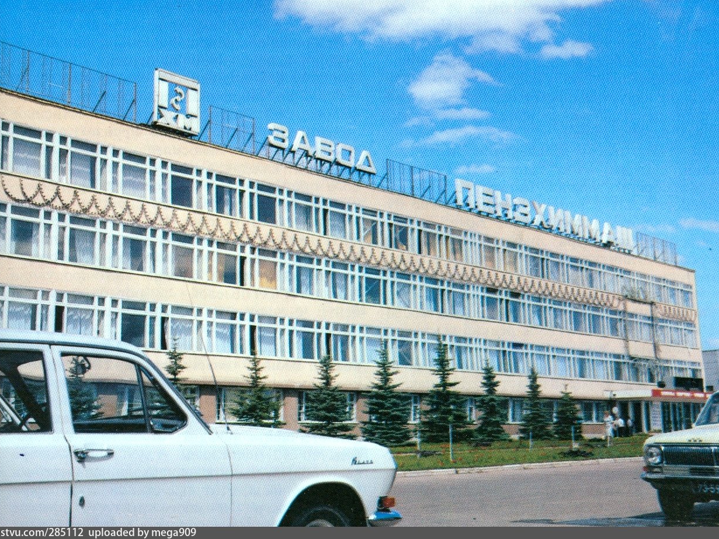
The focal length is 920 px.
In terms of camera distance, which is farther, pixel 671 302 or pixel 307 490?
pixel 671 302

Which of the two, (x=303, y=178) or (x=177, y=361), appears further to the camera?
(x=303, y=178)

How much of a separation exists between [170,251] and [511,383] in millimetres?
24693

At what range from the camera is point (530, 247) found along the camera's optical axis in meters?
58.3

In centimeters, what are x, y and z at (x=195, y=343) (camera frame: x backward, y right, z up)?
(-3789, -674, -303)

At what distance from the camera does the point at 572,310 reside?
2425 inches

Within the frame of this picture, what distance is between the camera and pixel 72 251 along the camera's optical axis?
113ft

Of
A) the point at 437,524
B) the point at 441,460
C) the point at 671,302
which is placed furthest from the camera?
the point at 671,302

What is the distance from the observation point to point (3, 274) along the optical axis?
31.9 meters

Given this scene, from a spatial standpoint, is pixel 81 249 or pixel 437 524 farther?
pixel 81 249

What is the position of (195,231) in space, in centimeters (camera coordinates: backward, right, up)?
(-3877, -690, 160)

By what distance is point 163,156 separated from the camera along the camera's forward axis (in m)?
38.0

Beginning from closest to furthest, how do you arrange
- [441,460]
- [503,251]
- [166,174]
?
[441,460] → [166,174] → [503,251]

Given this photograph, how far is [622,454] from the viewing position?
35694mm

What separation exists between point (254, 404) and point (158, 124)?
1221 cm

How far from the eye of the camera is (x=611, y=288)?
64856mm

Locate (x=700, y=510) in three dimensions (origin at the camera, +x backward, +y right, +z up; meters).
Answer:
(-12.68, 4.73, -3.35)

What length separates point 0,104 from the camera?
32.8m

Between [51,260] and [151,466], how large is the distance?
2935 cm

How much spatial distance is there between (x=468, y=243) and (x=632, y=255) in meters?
19.3

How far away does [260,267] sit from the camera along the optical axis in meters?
41.4

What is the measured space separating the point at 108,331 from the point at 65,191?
5469 mm

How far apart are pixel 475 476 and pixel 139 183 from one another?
19.2 m
